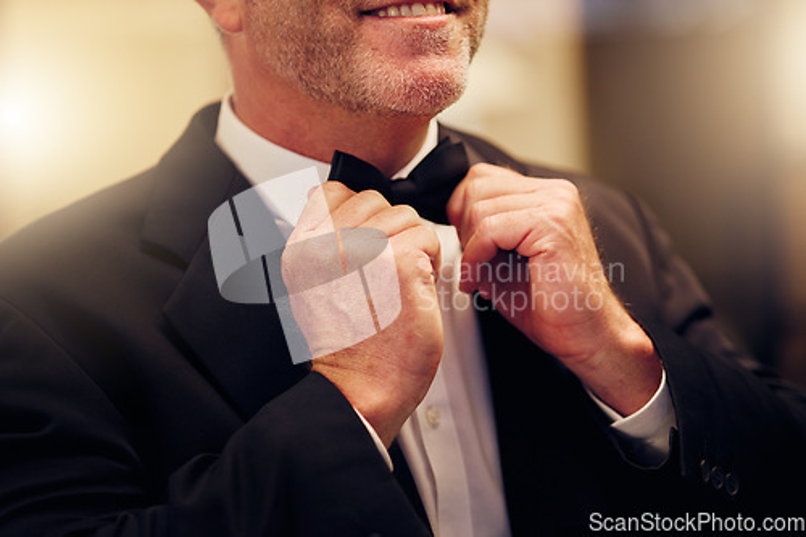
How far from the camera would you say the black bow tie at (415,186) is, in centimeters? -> around 76.6 centimeters
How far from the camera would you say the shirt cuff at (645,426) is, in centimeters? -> around 78.7 centimeters
